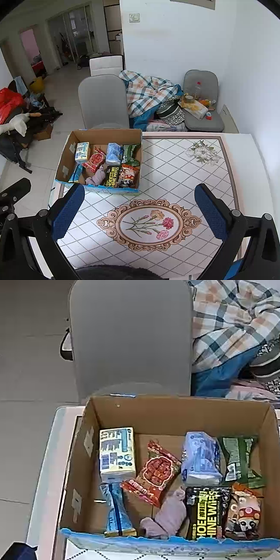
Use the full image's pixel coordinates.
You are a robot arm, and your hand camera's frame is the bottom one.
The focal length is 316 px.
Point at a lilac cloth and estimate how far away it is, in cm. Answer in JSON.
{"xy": [168, 517], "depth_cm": 48.9}
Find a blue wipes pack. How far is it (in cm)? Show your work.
Pixel: (201, 458)
Edge pixels: (202, 487), (203, 432)
Size in pixels = sqrt((203 - 202)**2 + (487 - 432)**2) = 55 px
Physical size ~ 9.9 cm
Distance from the camera = focal length * physical size / size in pixels = 316 * 9.9 / 55 = 56.9 cm
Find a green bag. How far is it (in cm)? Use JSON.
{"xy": [239, 458], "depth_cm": 52.7}
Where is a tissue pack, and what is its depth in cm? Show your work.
Pixel: (116, 454)
Edge pixels: (99, 455), (134, 452)
Size in pixels = sqrt((134 - 99)**2 + (455 - 452)**2) = 35 px
Physical size ~ 6.3 cm
Distance from the camera = focal length * physical size / size in pixels = 316 * 6.3 / 35 = 56.9 cm
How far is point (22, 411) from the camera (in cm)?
157.3
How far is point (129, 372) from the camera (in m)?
1.008
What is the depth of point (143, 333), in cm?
90.8
